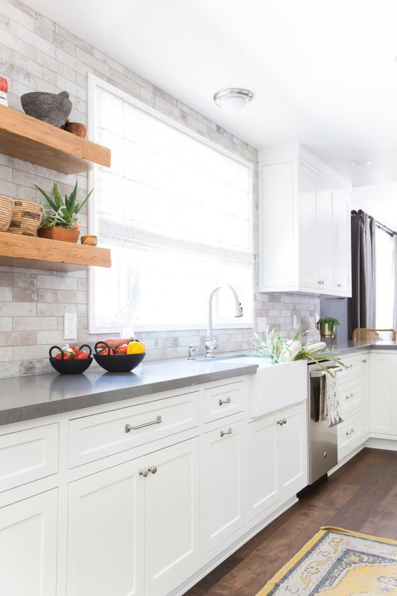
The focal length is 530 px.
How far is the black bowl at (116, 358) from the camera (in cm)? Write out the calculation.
Edge pixels: (93, 357), (145, 355)
True size ≈ 22.2 cm
Size in pixels = √((145 − 93)² + (357 − 355)²) = 52 px
Depth = focal length × true size / size in pixels = 530 × 22.2 / 52 = 226.3 cm
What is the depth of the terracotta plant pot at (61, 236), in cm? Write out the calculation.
Edge pixels: (37, 233), (79, 235)
True size ≈ 16.7 cm
Size in pixels = √((79 − 37)² + (235 − 233)²) = 42 px
Depth = focal length × true size / size in pixels = 530 × 16.7 / 42 = 210.7 cm
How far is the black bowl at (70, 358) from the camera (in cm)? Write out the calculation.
Edge pixels: (49, 359), (92, 359)
True size ≈ 17.9 cm
Size in pixels = 92 − 49 = 43 px
Depth = focal length × true size / size in pixels = 530 × 17.9 / 43 = 220.6 cm
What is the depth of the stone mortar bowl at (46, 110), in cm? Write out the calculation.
Edge pixels: (21, 106), (72, 106)
True size ≈ 20.1 cm
Size in pixels = 72 − 21 = 51 px
Depth = focal length × true size / size in pixels = 530 × 20.1 / 51 = 208.9 cm
